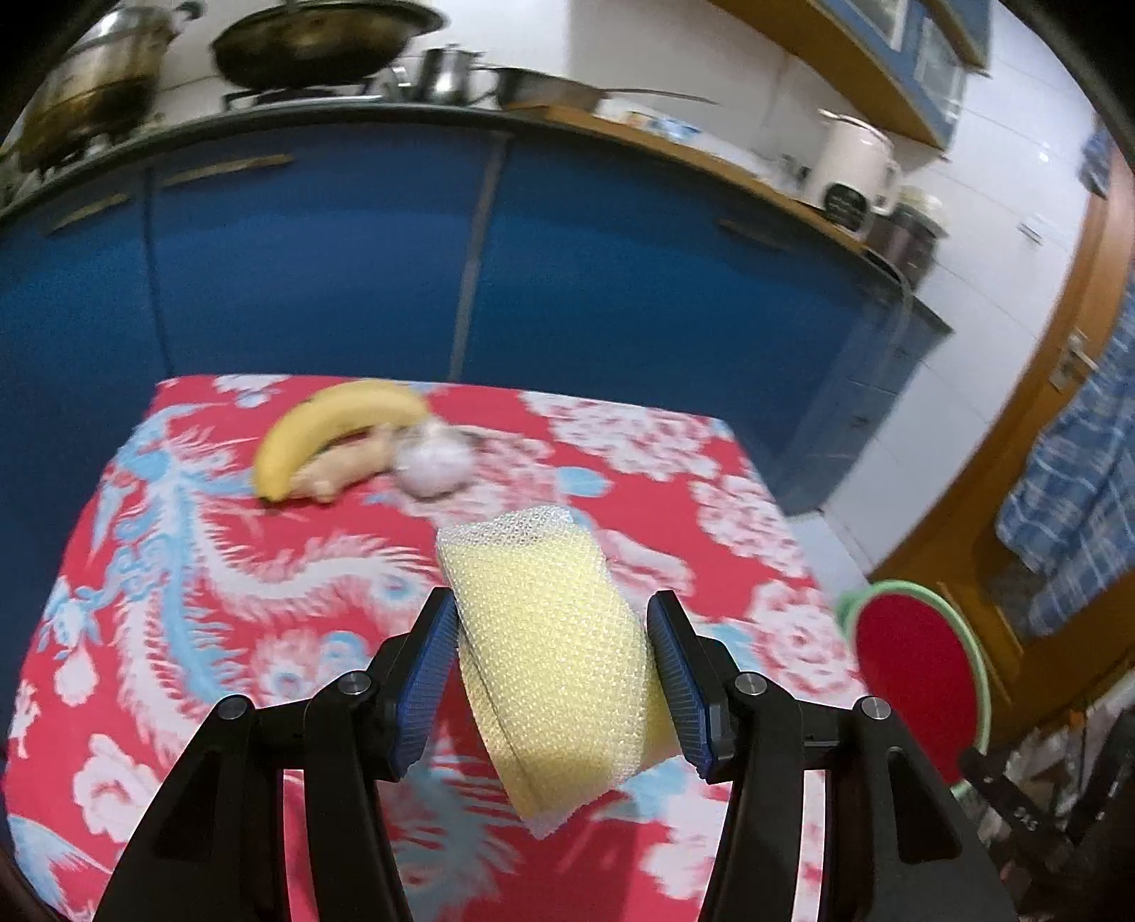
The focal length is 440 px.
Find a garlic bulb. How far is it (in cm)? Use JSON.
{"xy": [435, 459], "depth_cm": 25.8}
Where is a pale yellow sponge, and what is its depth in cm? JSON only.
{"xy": [557, 661], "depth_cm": 10.4}
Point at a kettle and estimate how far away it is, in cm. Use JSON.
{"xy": [857, 177], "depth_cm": 55.6}
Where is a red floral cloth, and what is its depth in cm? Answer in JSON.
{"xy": [309, 600], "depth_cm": 20.2}
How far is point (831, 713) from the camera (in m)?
0.068
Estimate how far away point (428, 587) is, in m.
0.229
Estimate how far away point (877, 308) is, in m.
0.687
